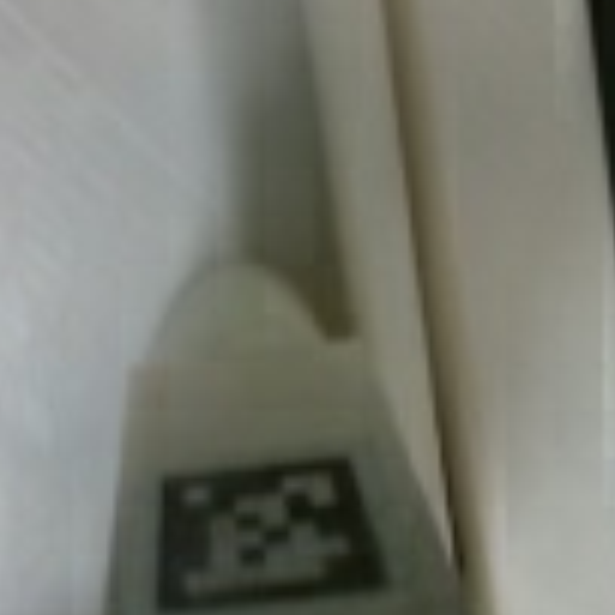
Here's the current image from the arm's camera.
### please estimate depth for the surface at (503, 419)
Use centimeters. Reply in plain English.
Maybe 12.8 centimetres.

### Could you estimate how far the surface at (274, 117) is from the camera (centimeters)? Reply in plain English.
14.5 centimetres.

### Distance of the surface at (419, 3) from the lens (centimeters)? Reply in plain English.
I'd say 11.9 centimetres.

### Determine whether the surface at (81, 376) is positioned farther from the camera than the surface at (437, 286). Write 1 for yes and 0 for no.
1

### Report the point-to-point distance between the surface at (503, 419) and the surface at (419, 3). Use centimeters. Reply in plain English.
My estimate is 3.3 centimetres.

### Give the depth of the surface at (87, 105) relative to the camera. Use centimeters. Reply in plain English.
14.1 centimetres or so.

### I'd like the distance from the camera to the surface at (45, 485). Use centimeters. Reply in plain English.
About 14.7 centimetres.

